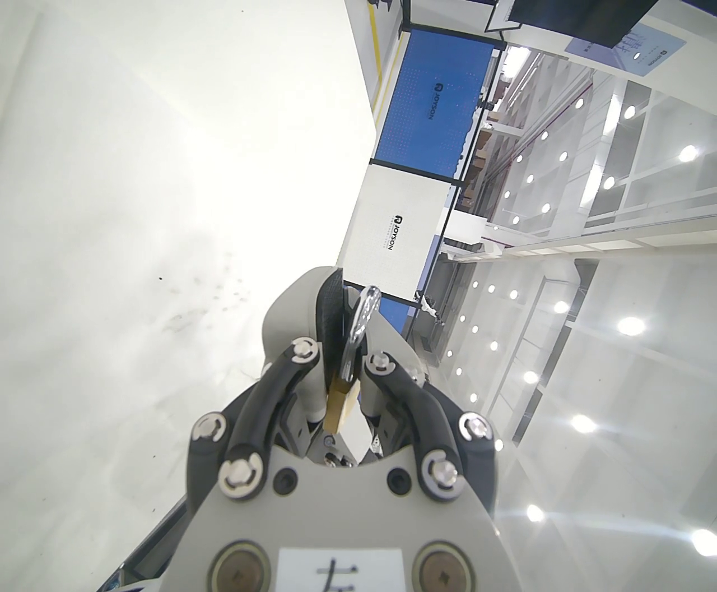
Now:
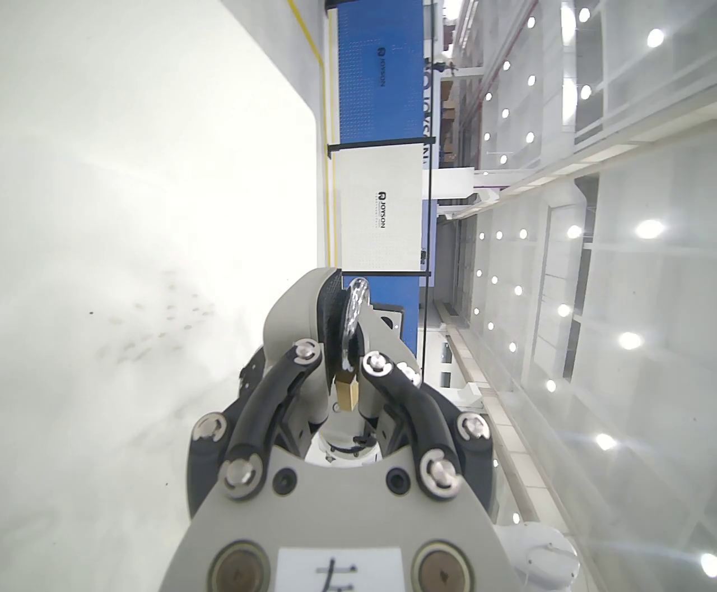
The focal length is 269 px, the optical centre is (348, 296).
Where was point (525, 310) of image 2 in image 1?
[494, 366]
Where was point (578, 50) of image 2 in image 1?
[614, 142]
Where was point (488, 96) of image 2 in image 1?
[519, 158]
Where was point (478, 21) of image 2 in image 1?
[531, 86]
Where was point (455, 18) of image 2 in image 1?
[511, 77]
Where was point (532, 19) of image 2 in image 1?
[581, 100]
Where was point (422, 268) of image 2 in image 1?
[415, 299]
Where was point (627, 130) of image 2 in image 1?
[636, 230]
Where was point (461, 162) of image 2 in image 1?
[477, 210]
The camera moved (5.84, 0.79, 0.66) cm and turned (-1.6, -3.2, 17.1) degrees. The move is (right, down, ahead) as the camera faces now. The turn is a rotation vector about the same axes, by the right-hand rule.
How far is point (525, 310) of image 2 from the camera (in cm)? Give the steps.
Match in image 1: (494, 366)
Lens distortion: small
With the camera's turn undone = (494, 366) rotated by (1.6, 3.2, -17.1) degrees = (527, 311)
Parallax in x = 527 − 525 = 2 px, too small to triangulate
Depth ≈ 625.3 cm
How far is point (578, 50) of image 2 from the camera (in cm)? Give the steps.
Match in image 1: (614, 142)
Lens distortion: too large to triangulate
Depth ≈ 426.0 cm
